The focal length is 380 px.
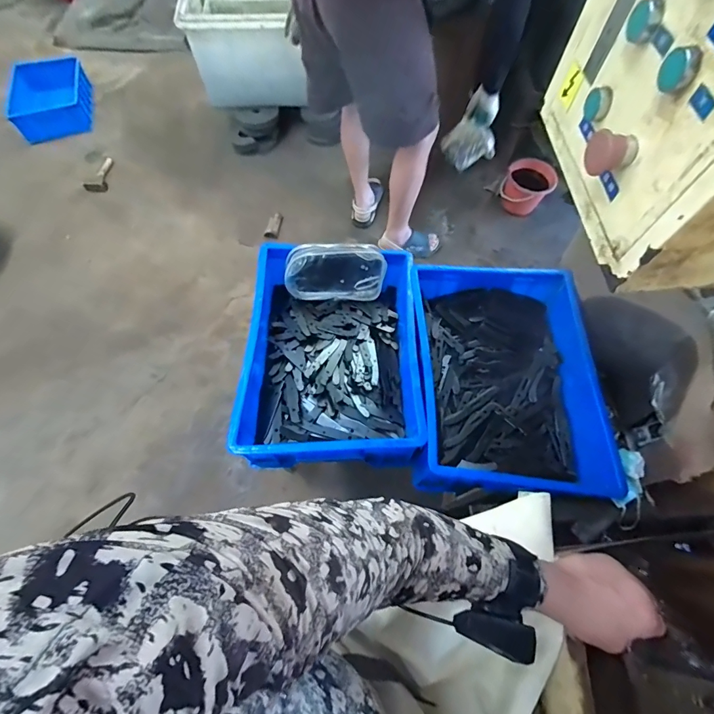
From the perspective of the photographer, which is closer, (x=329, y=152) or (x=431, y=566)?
(x=431, y=566)

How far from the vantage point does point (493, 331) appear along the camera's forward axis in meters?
0.757

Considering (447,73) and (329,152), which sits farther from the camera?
(329,152)

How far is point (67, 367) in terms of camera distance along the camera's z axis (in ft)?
4.744

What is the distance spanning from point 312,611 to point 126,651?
0.102 m

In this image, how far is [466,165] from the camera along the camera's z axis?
4.979 feet

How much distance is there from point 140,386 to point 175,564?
1.524m

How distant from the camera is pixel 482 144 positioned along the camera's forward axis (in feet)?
4.843

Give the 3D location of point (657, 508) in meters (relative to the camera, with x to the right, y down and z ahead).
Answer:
(0.473, 0.239, 0.603)

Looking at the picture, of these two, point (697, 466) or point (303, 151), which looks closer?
point (697, 466)

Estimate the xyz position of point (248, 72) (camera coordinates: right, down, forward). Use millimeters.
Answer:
(-500, -1309, 1763)

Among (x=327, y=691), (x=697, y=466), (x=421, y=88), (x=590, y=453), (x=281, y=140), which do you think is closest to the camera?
(x=327, y=691)

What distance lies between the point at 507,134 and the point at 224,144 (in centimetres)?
137.0

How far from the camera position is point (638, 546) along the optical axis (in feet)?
2.245

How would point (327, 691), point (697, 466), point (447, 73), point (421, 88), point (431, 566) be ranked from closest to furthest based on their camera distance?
point (327, 691), point (431, 566), point (697, 466), point (421, 88), point (447, 73)

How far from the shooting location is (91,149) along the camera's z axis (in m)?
1.903

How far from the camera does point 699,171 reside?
0.965ft

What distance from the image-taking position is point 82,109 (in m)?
2.138

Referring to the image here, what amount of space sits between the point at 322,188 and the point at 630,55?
78.53 inches

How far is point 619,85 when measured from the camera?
371 millimetres

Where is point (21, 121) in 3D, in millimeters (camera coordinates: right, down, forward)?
(-1730, -1216, 1975)

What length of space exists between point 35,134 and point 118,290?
1.124 metres

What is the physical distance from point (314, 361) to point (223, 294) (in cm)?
105.8
